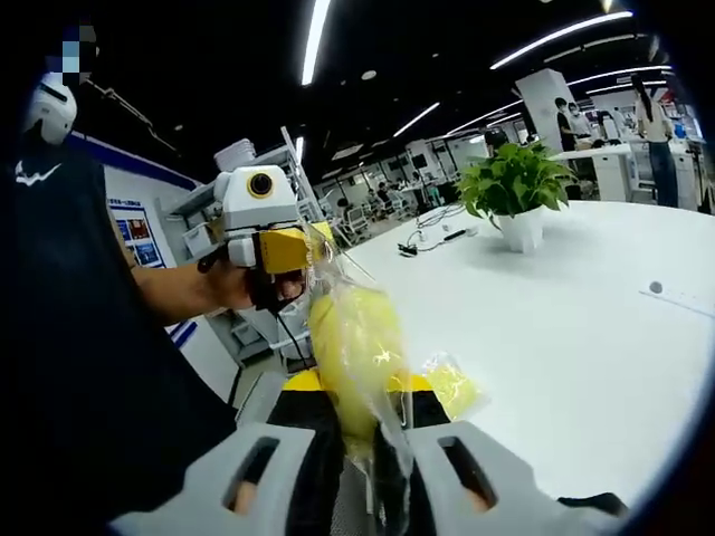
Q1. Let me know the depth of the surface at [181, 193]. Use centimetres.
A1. approximately 242.1 centimetres

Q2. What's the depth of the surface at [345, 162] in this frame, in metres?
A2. approximately 5.543 metres

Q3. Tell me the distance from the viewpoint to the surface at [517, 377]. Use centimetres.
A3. approximately 26.7 centimetres

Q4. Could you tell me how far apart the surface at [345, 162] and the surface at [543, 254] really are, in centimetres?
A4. approximately 568.9 centimetres

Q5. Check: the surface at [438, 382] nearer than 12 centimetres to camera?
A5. no

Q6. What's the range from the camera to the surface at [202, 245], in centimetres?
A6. approximately 194.5 centimetres

